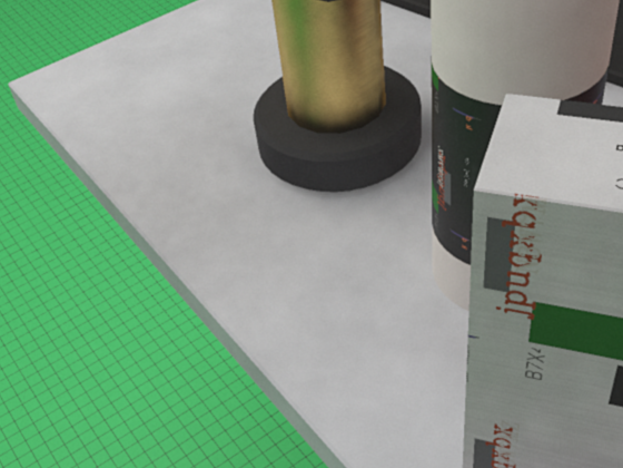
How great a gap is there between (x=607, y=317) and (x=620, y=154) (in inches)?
2.45

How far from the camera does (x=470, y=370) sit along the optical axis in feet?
1.262

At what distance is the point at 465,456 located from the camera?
1.421ft

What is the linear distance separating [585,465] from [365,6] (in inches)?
12.15

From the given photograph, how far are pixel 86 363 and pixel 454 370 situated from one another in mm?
972

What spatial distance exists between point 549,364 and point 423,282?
19.1 cm

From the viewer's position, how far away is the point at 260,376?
522mm

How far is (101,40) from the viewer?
2.064 m

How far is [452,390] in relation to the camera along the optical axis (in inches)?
19.30

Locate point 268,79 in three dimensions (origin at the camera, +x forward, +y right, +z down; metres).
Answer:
(0.732, -0.036, -0.128)

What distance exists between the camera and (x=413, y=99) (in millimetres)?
632

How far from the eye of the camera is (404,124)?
613mm

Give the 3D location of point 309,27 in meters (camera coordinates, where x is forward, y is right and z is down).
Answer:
(0.557, -0.001, -0.130)

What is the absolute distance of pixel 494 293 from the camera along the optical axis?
13.61 inches

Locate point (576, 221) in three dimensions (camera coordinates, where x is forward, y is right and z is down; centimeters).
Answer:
(30.6, 9.3, -0.4)

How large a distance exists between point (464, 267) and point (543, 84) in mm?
135

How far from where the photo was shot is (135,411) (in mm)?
1285
